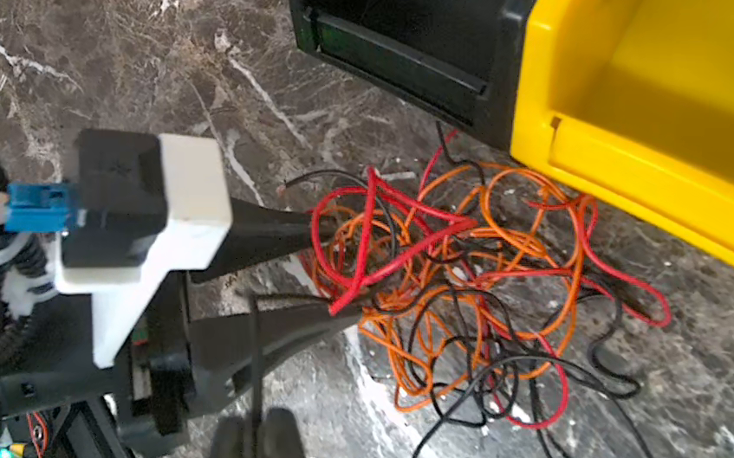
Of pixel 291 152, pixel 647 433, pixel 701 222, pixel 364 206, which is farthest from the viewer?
pixel 291 152

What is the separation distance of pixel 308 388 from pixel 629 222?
17.0cm

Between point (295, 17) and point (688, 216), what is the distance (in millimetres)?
177

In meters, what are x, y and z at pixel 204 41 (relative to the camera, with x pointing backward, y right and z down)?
(-0.367, -0.109, -0.118)

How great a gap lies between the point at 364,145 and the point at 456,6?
81 millimetres

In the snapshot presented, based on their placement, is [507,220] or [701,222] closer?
[701,222]

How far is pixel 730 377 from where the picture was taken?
24.8 cm

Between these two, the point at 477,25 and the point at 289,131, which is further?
the point at 289,131

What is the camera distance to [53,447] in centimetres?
40.6

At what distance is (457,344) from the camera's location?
29.0 cm

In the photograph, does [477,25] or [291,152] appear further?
[291,152]

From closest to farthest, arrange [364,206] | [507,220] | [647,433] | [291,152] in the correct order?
[647,433], [507,220], [364,206], [291,152]

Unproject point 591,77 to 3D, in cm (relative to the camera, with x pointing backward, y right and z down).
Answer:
(-25.0, 8.9, -5.9)

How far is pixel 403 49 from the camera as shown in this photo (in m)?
0.256

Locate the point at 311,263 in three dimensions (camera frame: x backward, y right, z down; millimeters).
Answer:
(-325, -32, 16)

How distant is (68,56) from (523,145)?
14.94 inches

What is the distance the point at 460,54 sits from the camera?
11.37 inches

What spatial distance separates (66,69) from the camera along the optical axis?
437 mm

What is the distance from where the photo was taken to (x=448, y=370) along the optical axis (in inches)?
11.50

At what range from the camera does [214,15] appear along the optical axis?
0.364 meters

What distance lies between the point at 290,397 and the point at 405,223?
0.115 metres

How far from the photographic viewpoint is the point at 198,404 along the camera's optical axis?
0.760 feet

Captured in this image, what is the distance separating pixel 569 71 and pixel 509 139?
0.109 ft
